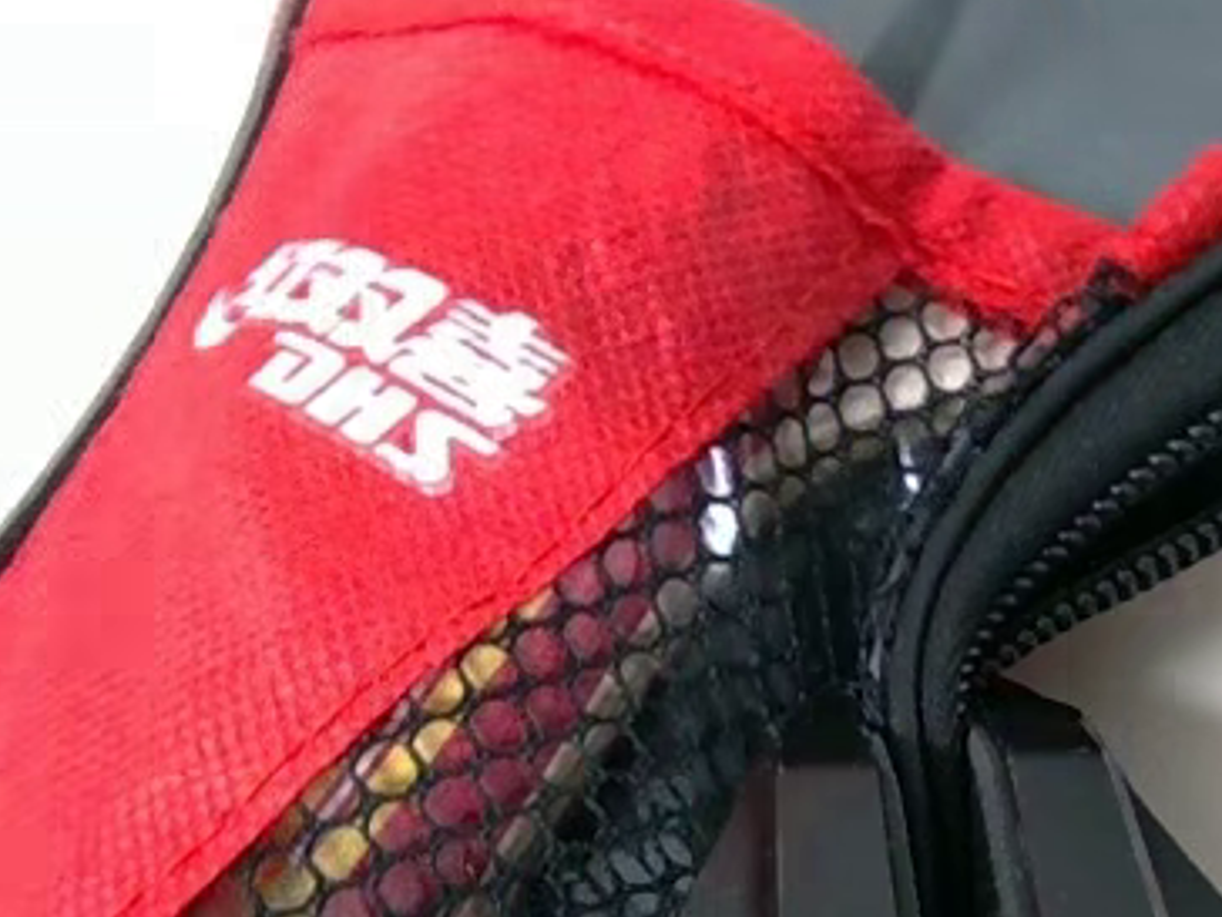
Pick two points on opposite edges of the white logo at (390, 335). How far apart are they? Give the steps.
Real size ≈ 1.4 cm
Edge pixels: (332, 432), (426, 277)
Apparent size = √((426 − 332)² + (432 − 277)²) = 181 px
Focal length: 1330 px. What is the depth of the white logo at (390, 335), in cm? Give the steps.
Distance = focal length × real size ÷ apparent size = 1330 × 1.4 ÷ 181 = 10.3 cm
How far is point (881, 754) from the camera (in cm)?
7.9
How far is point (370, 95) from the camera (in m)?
0.116
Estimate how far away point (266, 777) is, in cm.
9.1
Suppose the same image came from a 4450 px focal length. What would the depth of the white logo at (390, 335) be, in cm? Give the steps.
Distance = focal length × real size ÷ apparent size = 4450 × 1.4 ÷ 181 = 34.4 cm
